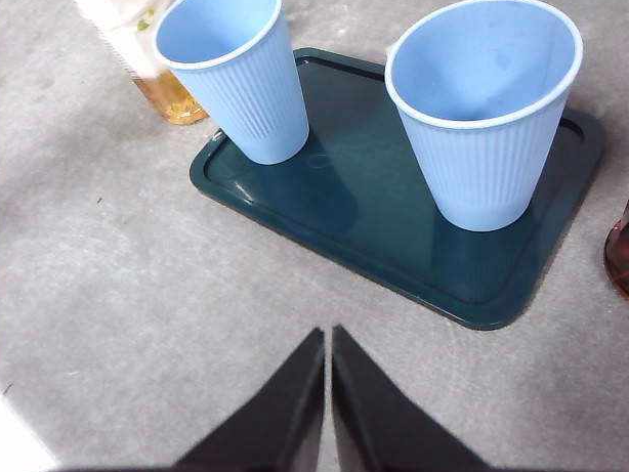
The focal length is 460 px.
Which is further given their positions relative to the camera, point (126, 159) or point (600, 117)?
point (126, 159)

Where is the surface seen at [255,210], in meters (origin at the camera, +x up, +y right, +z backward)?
(0.019, -0.043, -0.339)

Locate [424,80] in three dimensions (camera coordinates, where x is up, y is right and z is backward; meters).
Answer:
(0.084, 0.059, -0.247)

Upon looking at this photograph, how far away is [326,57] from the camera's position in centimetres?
39.9

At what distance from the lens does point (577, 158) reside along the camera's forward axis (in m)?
0.284

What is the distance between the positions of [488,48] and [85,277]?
0.320m

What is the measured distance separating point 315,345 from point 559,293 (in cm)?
19.8

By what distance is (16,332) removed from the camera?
1.162 feet

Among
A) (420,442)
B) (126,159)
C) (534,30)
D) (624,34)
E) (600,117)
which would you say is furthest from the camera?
(126,159)

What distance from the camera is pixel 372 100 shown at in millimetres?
364

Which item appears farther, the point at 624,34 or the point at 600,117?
the point at 624,34

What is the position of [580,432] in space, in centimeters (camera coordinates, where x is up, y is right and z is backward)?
(-9.4, 12.7, -21.9)

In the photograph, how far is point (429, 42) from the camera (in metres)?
0.236

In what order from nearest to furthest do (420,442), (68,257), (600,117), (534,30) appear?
1. (420,442)
2. (534,30)
3. (600,117)
4. (68,257)

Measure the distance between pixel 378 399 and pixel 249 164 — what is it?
11.89 inches

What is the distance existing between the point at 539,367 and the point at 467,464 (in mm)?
199

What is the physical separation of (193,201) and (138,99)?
158mm

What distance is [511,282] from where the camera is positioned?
25.9cm

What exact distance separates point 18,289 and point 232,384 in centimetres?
21.3

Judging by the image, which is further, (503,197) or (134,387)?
(134,387)

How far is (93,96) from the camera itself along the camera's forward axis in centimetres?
48.5

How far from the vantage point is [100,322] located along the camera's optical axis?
13.25 inches

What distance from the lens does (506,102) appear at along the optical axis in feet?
0.849
